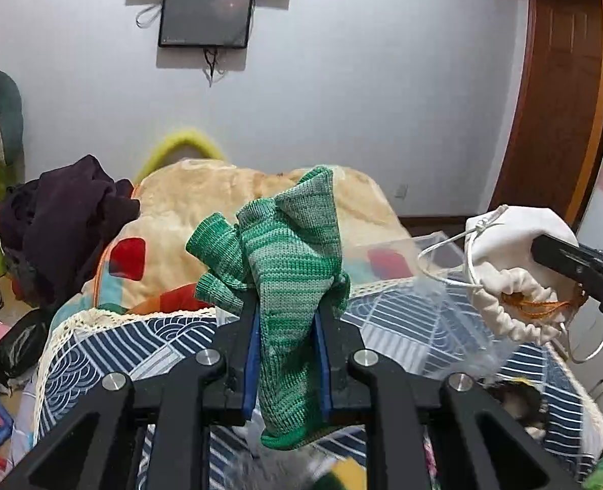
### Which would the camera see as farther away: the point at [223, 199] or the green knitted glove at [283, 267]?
The farther one is the point at [223, 199].

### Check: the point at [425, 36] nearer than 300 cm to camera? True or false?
True.

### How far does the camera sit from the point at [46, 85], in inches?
Looks like 36.7 in.

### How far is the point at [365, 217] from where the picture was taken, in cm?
It's about 78.8 cm away.

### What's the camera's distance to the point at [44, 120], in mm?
Roughly 1018 mm from the viewpoint.

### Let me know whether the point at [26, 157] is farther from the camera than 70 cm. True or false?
True.

